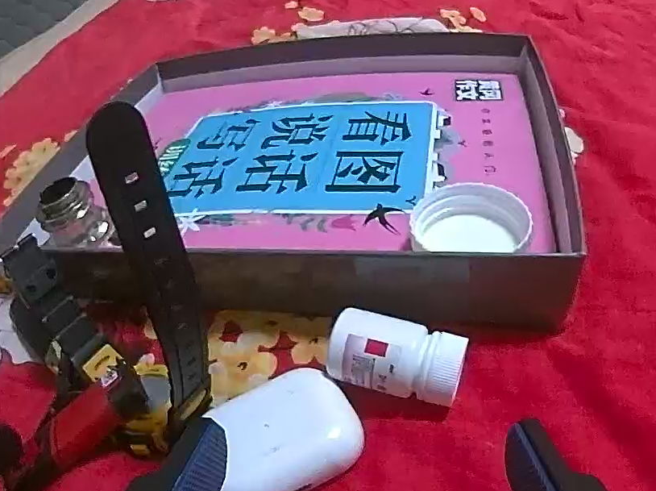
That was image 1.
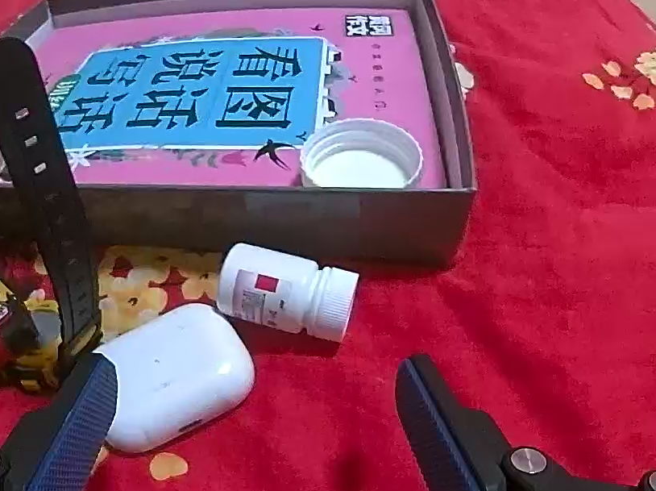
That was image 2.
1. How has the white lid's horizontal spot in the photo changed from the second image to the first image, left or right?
right
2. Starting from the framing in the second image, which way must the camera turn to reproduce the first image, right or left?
left
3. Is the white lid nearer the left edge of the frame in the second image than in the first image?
yes
